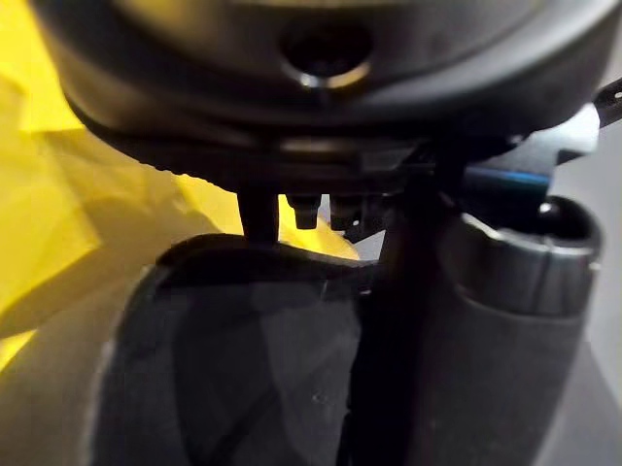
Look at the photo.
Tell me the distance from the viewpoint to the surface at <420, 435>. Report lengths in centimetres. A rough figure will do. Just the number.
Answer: 7
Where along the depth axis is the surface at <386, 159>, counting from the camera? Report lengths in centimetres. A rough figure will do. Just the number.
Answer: 6
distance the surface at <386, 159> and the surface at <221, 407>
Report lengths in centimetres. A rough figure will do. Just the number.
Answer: 9
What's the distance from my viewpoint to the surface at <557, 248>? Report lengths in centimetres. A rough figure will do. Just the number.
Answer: 5
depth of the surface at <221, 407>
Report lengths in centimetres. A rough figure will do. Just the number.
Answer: 9
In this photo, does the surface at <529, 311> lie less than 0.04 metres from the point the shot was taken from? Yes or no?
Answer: No
